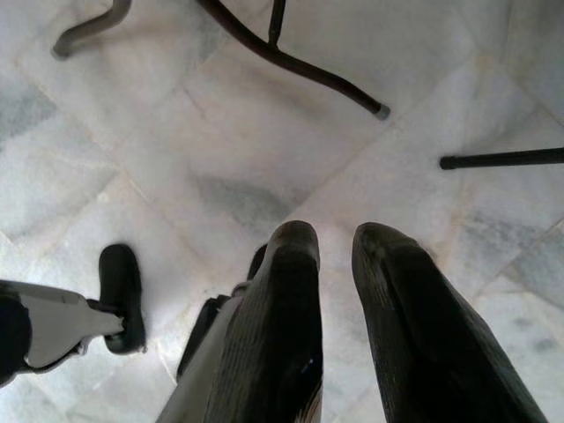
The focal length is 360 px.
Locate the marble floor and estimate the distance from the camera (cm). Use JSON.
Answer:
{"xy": [177, 159], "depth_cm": 66.3}

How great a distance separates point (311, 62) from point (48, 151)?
0.530 metres

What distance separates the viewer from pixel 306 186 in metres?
0.652

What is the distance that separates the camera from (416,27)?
2.182 feet

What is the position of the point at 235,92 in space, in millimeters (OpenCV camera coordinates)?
(-88, -217, 665)

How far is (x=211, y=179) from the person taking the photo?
0.659m

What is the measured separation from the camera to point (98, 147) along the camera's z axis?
671 millimetres

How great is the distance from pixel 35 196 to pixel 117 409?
1.400 feet

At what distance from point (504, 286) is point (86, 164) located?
0.807 m

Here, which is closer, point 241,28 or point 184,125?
point 241,28

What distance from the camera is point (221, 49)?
2.198 ft

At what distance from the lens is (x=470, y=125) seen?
0.653 meters

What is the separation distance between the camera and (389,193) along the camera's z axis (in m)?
0.649

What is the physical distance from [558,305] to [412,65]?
0.509m

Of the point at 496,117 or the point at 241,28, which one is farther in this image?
the point at 496,117

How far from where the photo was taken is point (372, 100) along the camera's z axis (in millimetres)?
620

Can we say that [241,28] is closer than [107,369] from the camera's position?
Yes

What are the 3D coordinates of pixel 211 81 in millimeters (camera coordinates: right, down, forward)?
(-134, -238, 668)
